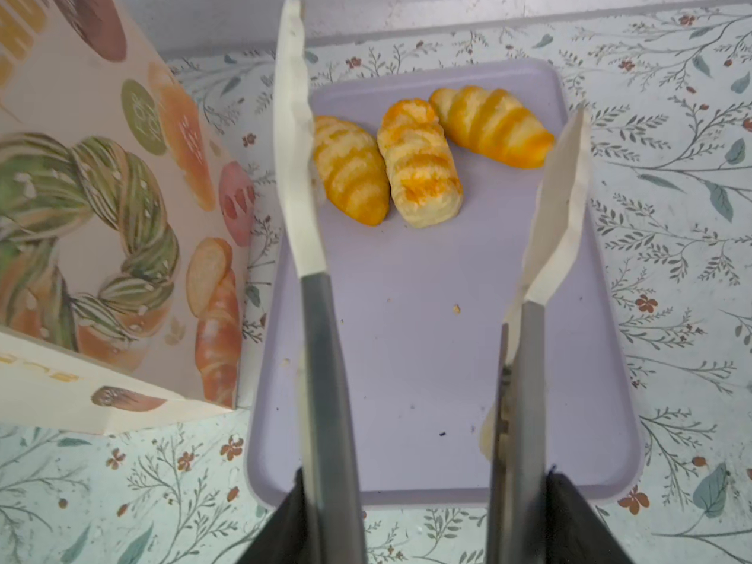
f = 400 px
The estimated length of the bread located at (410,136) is eleven centimetres.
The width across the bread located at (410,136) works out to six centimetres.
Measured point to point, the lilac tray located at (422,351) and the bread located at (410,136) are seventeen centimetres apart.
